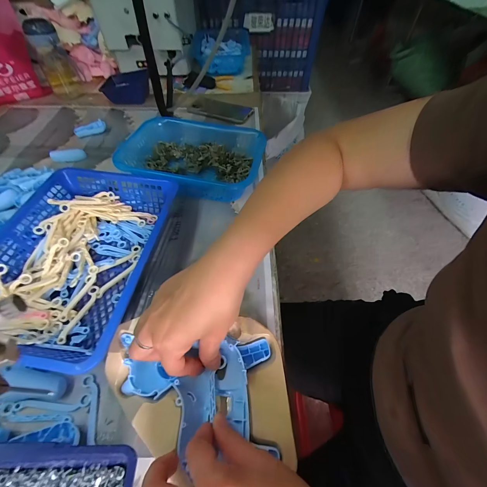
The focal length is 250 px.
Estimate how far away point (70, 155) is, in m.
0.527
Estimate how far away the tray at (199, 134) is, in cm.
49.5
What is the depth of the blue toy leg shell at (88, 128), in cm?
59.3
